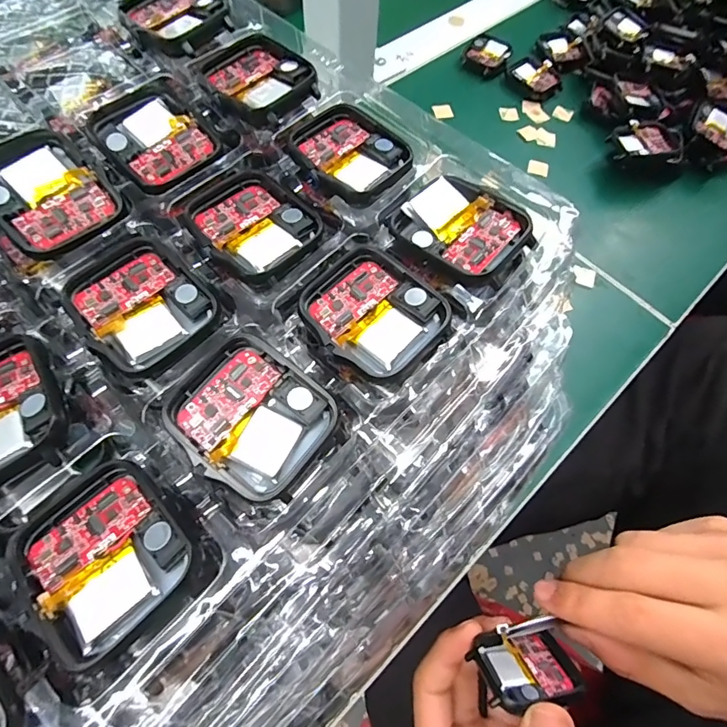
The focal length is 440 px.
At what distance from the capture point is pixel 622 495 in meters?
0.364

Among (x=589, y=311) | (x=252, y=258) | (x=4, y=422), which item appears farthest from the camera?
(x=589, y=311)

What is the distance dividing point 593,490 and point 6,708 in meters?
0.383

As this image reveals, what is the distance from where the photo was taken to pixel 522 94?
1.249 feet

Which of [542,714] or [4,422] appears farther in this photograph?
[542,714]

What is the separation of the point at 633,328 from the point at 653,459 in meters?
0.133

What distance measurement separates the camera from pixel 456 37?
1.335ft

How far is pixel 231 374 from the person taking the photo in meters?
0.131

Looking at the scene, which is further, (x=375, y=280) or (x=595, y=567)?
(x=595, y=567)

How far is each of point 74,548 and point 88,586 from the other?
11 mm

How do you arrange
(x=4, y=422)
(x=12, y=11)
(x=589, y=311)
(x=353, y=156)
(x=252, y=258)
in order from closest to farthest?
(x=4, y=422) → (x=252, y=258) → (x=353, y=156) → (x=12, y=11) → (x=589, y=311)

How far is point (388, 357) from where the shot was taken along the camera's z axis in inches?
5.49

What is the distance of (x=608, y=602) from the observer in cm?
20.1

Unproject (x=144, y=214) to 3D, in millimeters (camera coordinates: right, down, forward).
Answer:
(-78, -53, 156)

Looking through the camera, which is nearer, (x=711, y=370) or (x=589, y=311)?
(x=589, y=311)

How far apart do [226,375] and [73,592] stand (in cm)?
6.6

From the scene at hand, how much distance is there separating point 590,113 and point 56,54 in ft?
1.244

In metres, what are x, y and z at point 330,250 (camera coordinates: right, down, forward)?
(-0.012, -0.040, 0.156)

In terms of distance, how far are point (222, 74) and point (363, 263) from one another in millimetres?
108

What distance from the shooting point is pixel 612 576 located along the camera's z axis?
0.686 feet

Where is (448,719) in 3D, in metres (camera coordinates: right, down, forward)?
(0.042, 0.178, 0.220)

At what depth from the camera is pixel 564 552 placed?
0.916 m

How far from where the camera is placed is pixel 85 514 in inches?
4.72
